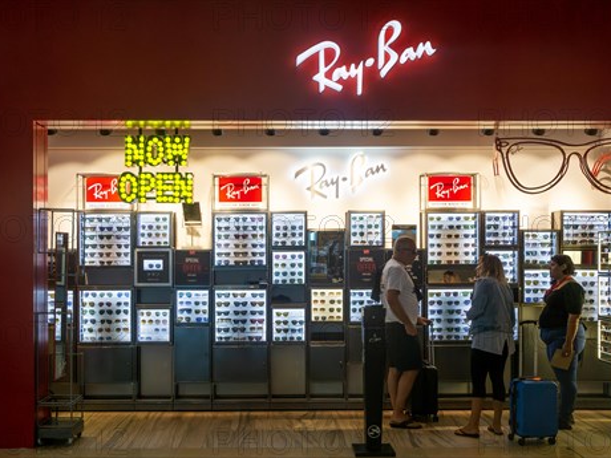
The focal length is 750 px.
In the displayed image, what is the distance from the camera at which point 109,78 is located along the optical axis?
6541 mm

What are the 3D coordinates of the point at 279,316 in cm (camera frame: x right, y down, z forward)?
(-29, 97, 834)

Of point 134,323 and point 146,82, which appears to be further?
point 134,323

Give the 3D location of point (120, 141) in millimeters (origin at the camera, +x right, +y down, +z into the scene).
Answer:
(-2137, -1013, 8773)

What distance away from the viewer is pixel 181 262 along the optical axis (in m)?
8.30

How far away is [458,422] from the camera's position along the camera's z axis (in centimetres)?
758

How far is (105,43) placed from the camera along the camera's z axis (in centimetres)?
656

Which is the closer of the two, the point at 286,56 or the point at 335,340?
the point at 286,56

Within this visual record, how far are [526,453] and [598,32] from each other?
3727 millimetres

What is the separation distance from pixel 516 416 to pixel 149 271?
4.16 metres

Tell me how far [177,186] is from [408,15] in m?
2.89

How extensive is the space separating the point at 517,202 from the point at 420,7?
3215mm

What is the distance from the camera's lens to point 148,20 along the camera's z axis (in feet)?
21.6

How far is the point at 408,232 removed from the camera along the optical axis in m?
8.18

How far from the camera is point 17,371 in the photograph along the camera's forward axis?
21.5 feet

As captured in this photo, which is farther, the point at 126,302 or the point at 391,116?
the point at 126,302

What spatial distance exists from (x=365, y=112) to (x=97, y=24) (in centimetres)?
244

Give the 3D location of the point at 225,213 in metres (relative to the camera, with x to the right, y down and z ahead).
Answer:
(-0.89, -0.18, 8.34)

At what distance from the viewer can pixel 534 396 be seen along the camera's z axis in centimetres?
644

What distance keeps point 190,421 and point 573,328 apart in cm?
393

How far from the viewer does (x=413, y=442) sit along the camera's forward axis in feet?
22.1
